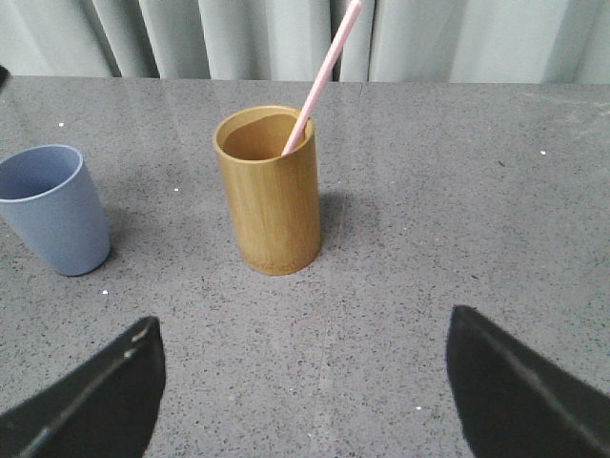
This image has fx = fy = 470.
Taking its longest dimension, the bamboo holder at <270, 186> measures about 14.7 cm.
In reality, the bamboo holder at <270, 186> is 7.4 cm wide.
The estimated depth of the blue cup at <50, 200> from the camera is 36.9 cm.
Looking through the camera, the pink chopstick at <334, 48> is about 34.2 cm away.
